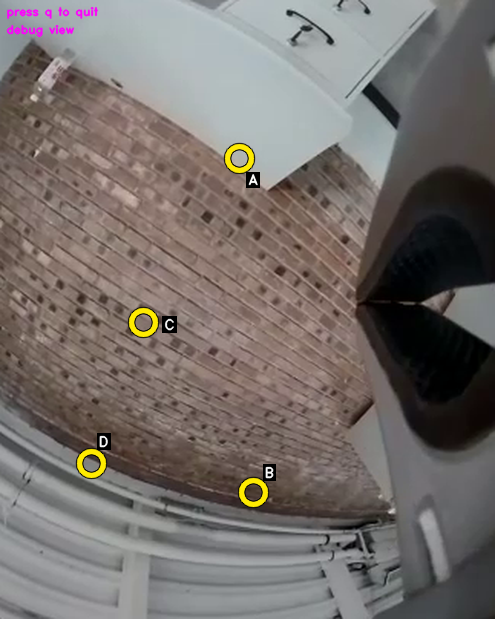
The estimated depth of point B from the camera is 1.478 metres.
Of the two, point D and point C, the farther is point D.
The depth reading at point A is 0.734 metres.
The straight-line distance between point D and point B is 1.158 metres.
